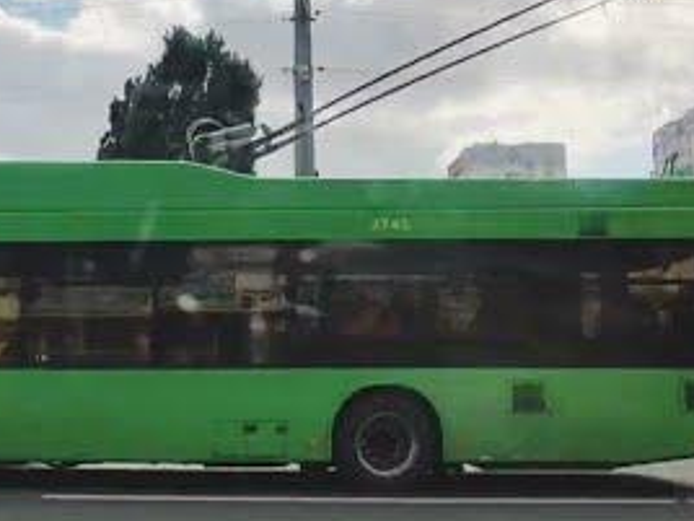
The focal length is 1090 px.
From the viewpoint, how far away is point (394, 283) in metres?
11.5

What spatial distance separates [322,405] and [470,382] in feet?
4.92

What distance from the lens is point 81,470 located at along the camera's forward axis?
12.4 metres

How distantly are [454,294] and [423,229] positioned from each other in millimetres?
734

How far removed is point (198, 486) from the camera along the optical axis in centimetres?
1138

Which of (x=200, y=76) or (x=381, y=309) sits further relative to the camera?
(x=200, y=76)

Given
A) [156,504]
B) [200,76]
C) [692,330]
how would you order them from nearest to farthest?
[156,504] → [692,330] → [200,76]

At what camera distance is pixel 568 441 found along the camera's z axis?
37.6ft

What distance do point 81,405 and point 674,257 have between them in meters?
6.28

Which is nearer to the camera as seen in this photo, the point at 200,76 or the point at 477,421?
the point at 477,421

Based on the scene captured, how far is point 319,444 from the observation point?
11.1 m

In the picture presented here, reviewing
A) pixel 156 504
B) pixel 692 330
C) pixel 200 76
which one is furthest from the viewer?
pixel 200 76

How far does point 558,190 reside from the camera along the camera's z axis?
12050 millimetres

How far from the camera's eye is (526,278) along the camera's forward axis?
11.7 m

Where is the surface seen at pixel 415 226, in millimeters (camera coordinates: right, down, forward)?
(689, -355, 11628)

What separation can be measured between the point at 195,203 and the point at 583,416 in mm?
4435

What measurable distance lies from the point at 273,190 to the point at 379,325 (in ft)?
5.79

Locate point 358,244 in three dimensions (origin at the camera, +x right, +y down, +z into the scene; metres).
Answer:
(0.10, -0.16, 11.51)

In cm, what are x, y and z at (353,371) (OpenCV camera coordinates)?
(4, 111, 1120)

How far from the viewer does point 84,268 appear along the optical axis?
36.3 ft

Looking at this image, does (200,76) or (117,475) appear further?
(200,76)

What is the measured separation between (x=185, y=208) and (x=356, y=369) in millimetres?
2399

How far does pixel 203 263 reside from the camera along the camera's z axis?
36.9 feet
